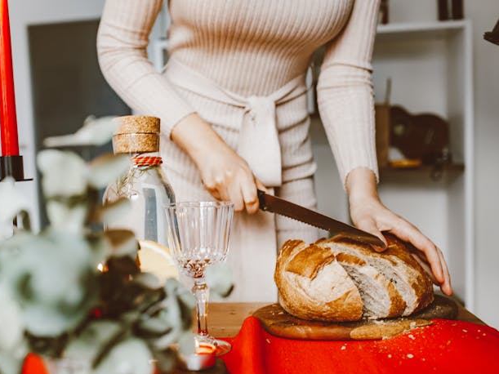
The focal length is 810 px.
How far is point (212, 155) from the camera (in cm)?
131.3
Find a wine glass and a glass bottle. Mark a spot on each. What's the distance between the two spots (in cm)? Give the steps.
Wine glass: at (201, 251), depth ≈ 102.1 cm
Glass bottle: at (141, 180), depth ≈ 109.5 cm
Gap in the image plane ≈ 12.1 cm
Depth gap = 109.5 - 102.1 = 7.4 cm
Distance = √(gap in the image plane² + depth gap²) = √(12.1² + 7.4²) = 14.2 cm
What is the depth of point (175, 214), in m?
1.02
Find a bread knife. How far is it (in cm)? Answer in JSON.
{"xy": [314, 219], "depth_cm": 118.6}
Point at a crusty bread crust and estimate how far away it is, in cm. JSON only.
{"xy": [340, 290], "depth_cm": 110.1}
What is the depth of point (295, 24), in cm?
142.7
